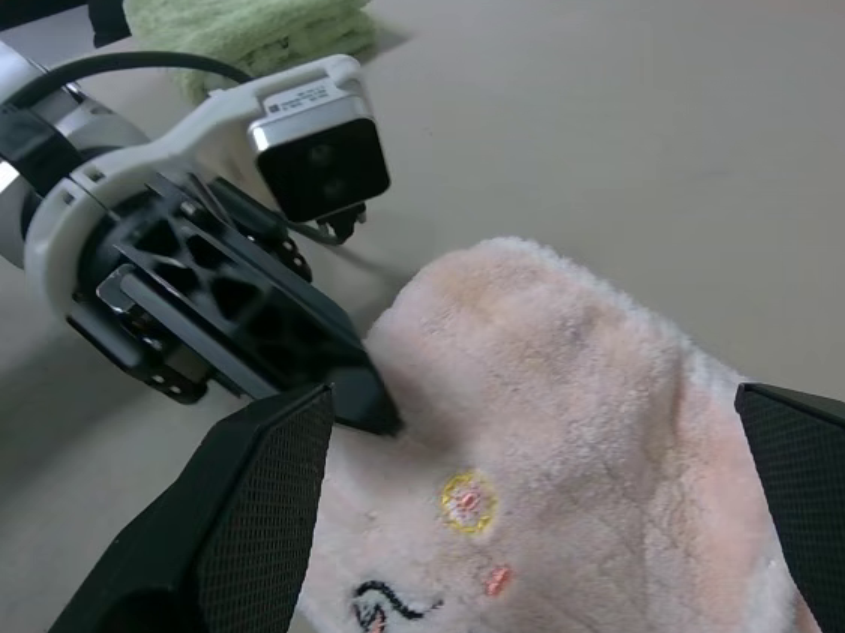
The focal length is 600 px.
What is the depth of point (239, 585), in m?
0.07
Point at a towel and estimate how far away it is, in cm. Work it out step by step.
Pixel: (258, 26)
Endpoints: (131, 28), (374, 28)
Span in the image = 374 - 131 = 243 px
True span ≈ 16.2 cm
Distance = focal length * true span / span in the image = 600 * 16.2 / 243 = 40.0 cm
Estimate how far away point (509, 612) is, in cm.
15.7
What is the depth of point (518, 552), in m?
0.17
